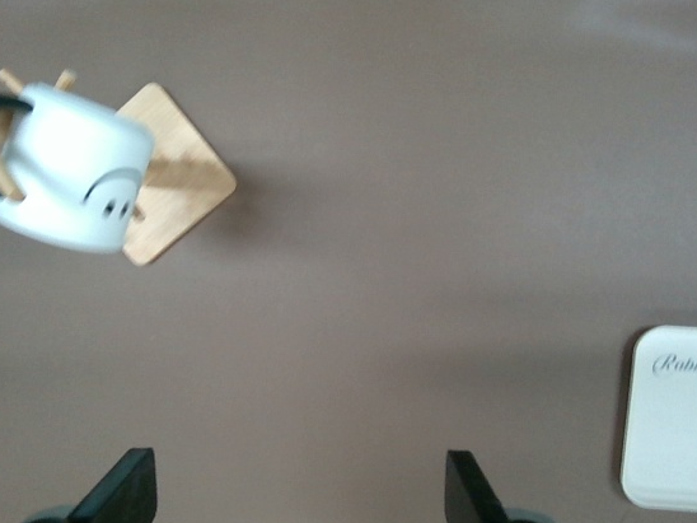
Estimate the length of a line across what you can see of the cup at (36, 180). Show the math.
Real size ~ 9.5 cm
Endpoints: (19, 232), (66, 92)
Size in the image = sqrt((66 - 19)**2 + (232 - 92)**2) = 148 px
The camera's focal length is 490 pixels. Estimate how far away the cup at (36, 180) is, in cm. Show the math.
Distance = focal length * real size / size in the image = 490 * 9.5 / 148 = 31.5 cm
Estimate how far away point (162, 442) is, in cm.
62.4
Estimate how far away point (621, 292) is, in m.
0.585
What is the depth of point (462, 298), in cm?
59.4
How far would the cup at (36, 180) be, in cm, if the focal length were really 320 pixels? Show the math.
Distance = focal length * real size / size in the image = 320 * 9.5 / 148 = 20.5 cm
